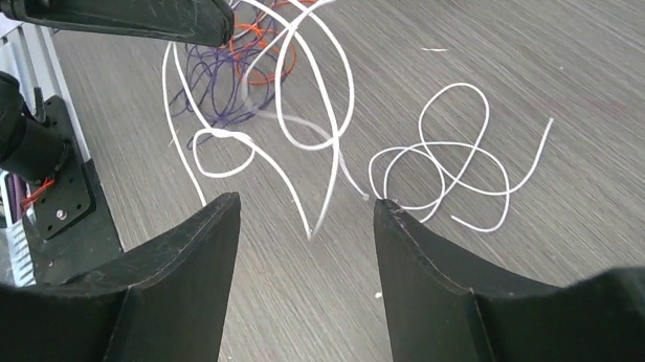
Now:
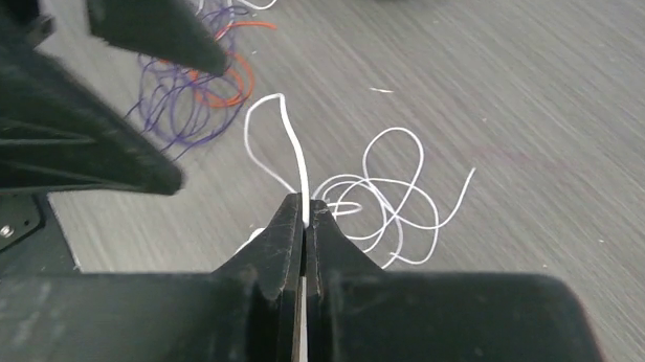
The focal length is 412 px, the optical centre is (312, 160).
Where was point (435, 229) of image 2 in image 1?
[505, 195]
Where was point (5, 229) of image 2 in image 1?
[60, 213]
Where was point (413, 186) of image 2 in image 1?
[476, 148]
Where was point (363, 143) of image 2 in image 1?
[417, 107]
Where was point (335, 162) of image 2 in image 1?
[385, 130]
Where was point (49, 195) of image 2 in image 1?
[100, 178]
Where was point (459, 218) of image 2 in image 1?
[535, 180]
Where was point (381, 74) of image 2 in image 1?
[433, 33]
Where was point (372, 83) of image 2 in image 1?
[423, 43]
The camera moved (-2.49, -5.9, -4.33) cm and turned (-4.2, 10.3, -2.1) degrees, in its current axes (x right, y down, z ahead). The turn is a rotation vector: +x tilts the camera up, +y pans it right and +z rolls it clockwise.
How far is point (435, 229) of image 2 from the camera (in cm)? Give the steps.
Same point in image 1: (505, 195)
Lens distortion: small
Without the rotation = (505, 195) rotated by (4.2, -10.3, 2.1) degrees = (420, 169)
Disparity in y = 169 − 229 = -60 px
Pixels from centre = 169 − 160 = 9 px
Depth = (focal length × move down − pixels from centre × move ahead) / disparity = (412 × (-5.9) − 9 × (-4.33)) / (-60) = (-2430.8 − (-38.97)) / (-60) = -2391.83 / (-60) = 39.9 cm
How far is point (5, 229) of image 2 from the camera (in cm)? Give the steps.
Same point in image 1: (60, 213)
Lens distortion: small
Without the rotation = (60, 213) rotated by (4.2, -10.3, 2.1) degrees = (-55, 176)
Disparity in x = -55 − 5 = -60 px
Pixels from centre = -55 − 312 = -367 px
Depth = (focal length × move right − pixels from centre × move ahead) / disparity = (412 × (-2.49) − (-367) × (-4.33)) / (-60) = (-1025.88 − 1589.11) / (-60) = -2614.99 / (-60) = 43.6 cm
